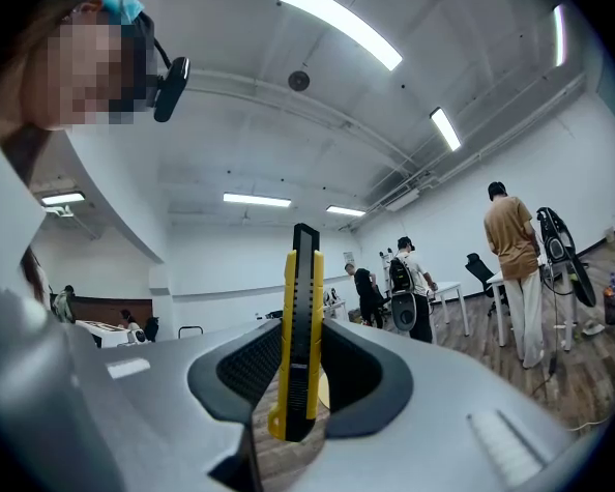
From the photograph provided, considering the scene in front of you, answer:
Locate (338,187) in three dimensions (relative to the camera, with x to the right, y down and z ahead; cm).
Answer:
(69.6, -131.6, 338.4)

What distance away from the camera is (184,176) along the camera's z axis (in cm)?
210.9

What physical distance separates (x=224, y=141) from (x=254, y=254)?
2.326 metres

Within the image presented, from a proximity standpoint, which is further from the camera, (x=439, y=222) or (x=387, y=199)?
(x=387, y=199)

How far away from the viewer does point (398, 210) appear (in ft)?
12.605

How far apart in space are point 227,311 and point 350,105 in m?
4.150

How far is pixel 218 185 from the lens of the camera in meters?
2.529

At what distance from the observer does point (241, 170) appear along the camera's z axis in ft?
7.810

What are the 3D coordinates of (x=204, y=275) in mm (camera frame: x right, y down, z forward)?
(-2073, 594, 2782)

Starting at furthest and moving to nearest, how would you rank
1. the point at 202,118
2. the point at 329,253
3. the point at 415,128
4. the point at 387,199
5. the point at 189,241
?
the point at 329,253, the point at 387,199, the point at 189,241, the point at 415,128, the point at 202,118

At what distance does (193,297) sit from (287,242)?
8.035 ft

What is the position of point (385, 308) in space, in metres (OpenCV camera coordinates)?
(1.961, 1.562, 3.553)

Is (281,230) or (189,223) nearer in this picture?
(189,223)

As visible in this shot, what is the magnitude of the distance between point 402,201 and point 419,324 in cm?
292.0

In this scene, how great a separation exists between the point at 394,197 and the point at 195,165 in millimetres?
4162

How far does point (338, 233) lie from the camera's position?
4847mm

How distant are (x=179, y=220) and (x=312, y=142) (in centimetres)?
305.2

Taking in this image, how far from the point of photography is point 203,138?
166.5 centimetres

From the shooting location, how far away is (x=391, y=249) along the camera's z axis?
4063 mm

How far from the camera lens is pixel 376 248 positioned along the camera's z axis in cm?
451.1

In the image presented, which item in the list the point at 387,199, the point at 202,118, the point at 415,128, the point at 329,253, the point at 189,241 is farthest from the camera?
the point at 329,253

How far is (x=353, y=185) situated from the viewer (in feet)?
11.172

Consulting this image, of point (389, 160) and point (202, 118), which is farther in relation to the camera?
point (389, 160)
